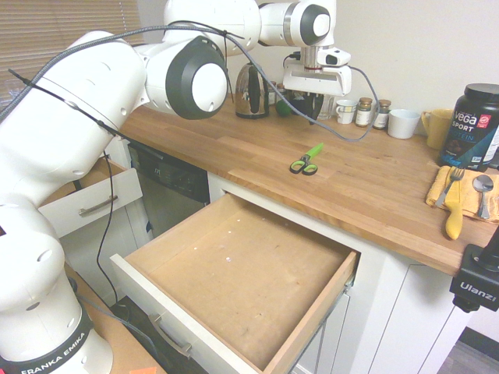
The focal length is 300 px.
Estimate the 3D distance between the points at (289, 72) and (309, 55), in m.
0.097
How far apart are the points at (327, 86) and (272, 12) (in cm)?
23.6
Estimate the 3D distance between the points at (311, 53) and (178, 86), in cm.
49.1
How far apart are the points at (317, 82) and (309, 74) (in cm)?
3.2
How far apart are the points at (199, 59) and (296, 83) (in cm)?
51.3
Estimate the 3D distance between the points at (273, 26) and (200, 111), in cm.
40.2
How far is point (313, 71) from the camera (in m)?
0.826
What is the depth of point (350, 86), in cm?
79.9
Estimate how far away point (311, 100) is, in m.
0.875
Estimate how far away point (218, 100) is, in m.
0.455
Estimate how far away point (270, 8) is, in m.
0.717
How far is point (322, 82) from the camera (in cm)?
82.3
